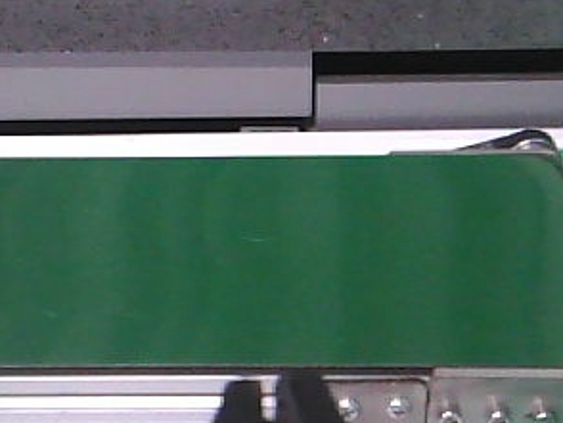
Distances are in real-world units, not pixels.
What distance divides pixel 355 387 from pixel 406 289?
0.051 metres

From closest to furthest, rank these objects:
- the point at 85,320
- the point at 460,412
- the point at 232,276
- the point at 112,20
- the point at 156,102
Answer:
the point at 460,412
the point at 85,320
the point at 232,276
the point at 112,20
the point at 156,102

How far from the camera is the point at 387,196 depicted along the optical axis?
0.393 metres

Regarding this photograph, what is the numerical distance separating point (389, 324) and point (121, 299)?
9.3cm

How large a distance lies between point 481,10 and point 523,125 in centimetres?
9.3

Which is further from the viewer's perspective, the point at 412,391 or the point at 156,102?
the point at 156,102

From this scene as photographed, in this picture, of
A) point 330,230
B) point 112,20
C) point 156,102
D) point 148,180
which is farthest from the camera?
point 156,102

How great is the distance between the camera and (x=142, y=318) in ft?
1.049

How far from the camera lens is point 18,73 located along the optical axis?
0.594 meters

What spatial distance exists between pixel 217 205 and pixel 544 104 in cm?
30.7

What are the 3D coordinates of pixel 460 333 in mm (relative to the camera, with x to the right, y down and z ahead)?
(58, 40, 309)

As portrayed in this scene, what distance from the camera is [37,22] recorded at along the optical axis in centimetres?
56.6

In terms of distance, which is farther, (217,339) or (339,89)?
(339,89)

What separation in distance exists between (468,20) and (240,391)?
0.491 metres

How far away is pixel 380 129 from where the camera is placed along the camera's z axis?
2.038 ft

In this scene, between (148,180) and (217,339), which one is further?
(148,180)

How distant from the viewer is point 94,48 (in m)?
0.575

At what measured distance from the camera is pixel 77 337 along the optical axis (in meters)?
0.310

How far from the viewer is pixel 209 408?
30.0 cm

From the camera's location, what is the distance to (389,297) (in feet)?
1.076

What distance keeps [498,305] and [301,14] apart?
0.292m

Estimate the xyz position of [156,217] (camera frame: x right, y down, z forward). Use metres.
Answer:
(-0.051, 0.002, 0.379)

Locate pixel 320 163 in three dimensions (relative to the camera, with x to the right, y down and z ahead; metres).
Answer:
(0.017, -0.021, 0.419)
